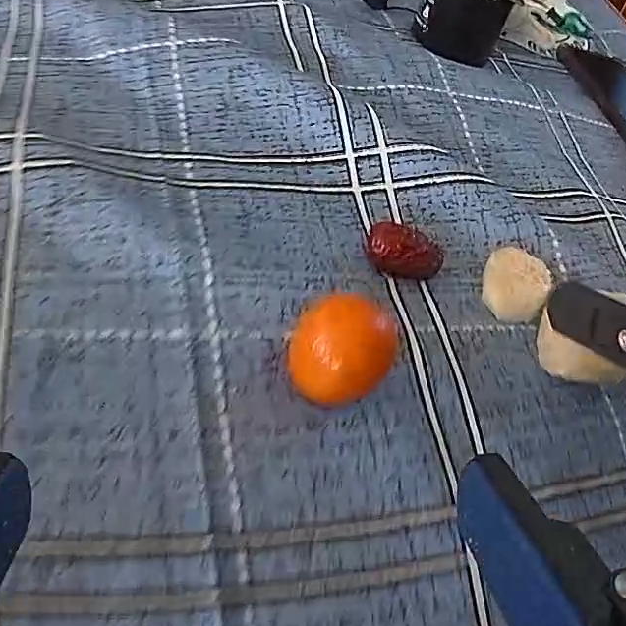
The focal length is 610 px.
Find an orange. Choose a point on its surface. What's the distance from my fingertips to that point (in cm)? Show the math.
Where the fingertips would meet: pixel (244, 450), depth ≈ 13.1 cm
Orange: pixel (339, 350), depth ≈ 17.2 cm
Forward = object depth − fingertip depth = 17.2 − 13.1 = 4.1 cm
Right of the fingertips ≈ 2.7 cm
Down from the fingertips ≈ -1.8 cm
Straight-line distance = √(forward² + right² + down²) = √(4.1² + 2.7² + (-1.8)²) = 5.2 cm
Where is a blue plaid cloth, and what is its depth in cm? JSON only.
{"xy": [150, 183], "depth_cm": 22.7}
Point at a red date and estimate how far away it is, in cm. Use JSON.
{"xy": [403, 249], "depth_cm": 21.9}
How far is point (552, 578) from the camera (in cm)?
7.2
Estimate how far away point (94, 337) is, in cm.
18.7
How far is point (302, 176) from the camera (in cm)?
25.1
